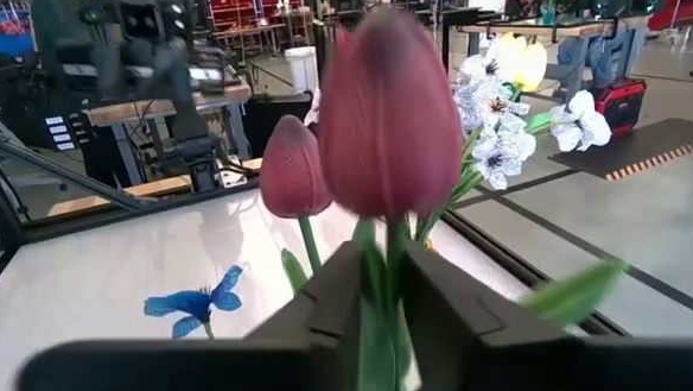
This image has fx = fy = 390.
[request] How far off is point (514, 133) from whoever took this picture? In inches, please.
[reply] about 10 in
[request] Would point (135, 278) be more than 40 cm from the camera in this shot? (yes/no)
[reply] yes
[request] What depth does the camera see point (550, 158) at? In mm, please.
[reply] about 2692 mm
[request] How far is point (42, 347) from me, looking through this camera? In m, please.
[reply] about 0.49 m
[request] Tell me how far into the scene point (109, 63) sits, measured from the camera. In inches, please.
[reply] about 18 in
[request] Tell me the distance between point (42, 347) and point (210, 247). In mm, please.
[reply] about 265 mm
